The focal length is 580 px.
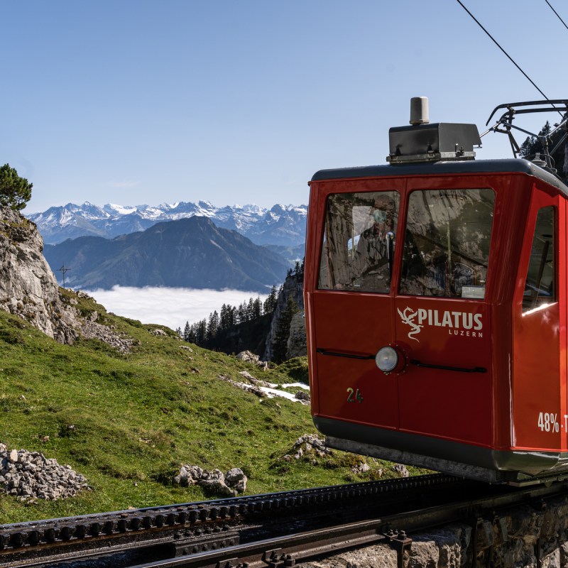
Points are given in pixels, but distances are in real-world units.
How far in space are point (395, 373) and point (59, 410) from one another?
13.9 metres

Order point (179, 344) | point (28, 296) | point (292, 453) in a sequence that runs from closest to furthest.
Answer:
point (292, 453) → point (28, 296) → point (179, 344)

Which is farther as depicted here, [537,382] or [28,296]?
[28,296]

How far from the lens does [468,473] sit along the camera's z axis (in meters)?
7.45

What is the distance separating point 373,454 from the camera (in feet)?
27.0

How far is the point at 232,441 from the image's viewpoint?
21000 millimetres

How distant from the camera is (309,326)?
8.62m

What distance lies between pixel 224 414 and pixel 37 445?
9.92m

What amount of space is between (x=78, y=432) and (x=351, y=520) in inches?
416

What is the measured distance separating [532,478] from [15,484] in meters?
10.0

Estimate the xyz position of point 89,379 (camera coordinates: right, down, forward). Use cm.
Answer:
(-819, 402, 2444)

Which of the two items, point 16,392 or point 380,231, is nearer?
point 380,231

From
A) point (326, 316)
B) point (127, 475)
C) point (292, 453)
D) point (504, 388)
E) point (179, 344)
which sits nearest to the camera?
point (504, 388)

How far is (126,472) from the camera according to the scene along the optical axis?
1472cm

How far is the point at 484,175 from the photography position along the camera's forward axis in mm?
7164

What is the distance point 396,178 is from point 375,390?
290 cm

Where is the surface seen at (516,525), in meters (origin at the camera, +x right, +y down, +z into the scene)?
(3.65, 3.79, 9.12)

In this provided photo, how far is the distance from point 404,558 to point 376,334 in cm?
277

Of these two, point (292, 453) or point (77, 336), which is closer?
point (292, 453)

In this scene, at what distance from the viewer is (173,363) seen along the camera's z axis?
36.3m

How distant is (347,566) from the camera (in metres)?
6.41

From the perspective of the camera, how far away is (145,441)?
17531mm

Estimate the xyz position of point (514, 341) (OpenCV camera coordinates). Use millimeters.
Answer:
(2761, 685, 6965)
